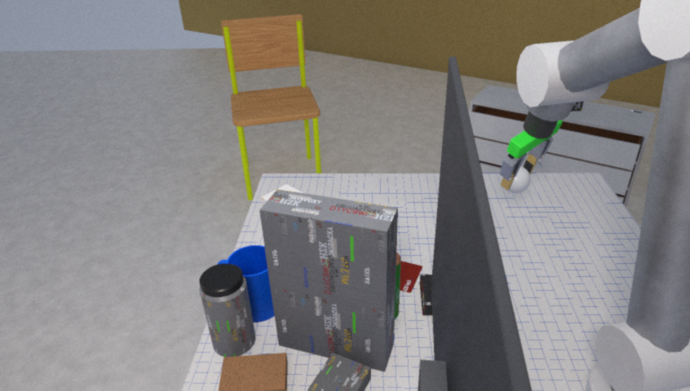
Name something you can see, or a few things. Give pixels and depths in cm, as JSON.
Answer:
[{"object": "box", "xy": [332, 274], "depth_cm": 75.6}, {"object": "jar", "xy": [227, 309], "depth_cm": 80.4}]

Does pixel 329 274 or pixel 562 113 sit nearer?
pixel 329 274

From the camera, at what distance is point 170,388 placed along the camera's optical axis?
5.722 ft

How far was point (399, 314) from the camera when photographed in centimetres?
94.1

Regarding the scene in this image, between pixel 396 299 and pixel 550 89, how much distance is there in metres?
0.428

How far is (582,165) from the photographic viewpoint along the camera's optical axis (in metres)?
2.040

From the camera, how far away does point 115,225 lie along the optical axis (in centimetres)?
258.7

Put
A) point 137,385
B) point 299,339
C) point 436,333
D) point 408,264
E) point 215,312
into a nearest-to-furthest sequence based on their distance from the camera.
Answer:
point 436,333 → point 215,312 → point 299,339 → point 408,264 → point 137,385

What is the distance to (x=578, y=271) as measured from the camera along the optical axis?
1025 mm

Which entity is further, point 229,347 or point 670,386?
point 229,347

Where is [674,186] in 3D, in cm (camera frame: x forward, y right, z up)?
(59.3, 38.3, 1.0)

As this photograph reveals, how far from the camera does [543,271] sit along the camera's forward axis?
1028 millimetres

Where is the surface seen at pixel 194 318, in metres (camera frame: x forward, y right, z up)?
(2.019, -0.596, -0.487)

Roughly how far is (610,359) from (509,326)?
580mm

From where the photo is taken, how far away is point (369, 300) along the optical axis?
75.9 centimetres

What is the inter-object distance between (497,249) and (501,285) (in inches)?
1.21

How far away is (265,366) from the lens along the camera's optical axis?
815 millimetres

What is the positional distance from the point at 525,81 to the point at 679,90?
0.964ft
